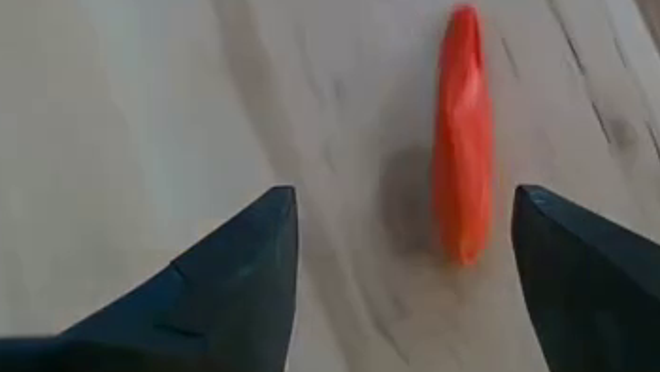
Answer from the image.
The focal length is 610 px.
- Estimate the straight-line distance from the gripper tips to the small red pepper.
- 3.0 cm
